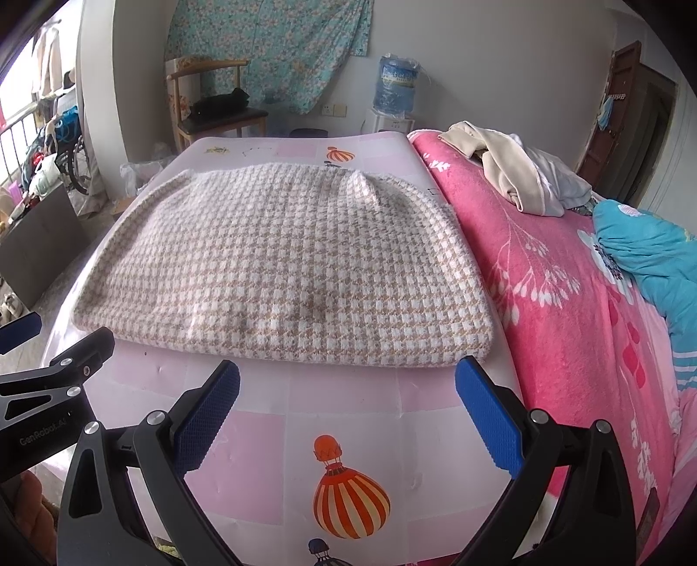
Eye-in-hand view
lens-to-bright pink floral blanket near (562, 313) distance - 25.4 centimetres
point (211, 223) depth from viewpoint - 26.3 centimetres
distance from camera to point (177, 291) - 23.4 centimetres
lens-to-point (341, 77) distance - 133.8 centimetres
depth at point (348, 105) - 149.7 centimetres
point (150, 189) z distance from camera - 41.8 centimetres
